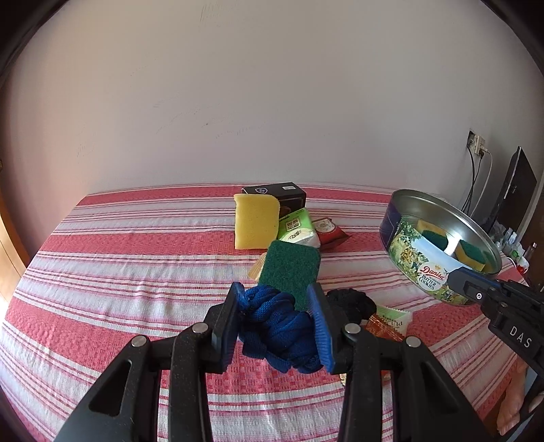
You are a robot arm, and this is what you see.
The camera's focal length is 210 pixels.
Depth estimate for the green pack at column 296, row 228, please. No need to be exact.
0.28 m or so.
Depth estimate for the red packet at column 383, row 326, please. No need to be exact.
0.15 m or so.
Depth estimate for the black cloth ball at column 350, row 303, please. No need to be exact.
0.17 m or so.
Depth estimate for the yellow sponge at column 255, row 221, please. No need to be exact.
0.27 m or so.
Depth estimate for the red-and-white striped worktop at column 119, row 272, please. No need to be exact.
0.23 m or so.
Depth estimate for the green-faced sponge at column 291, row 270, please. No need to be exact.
0.20 m or so.
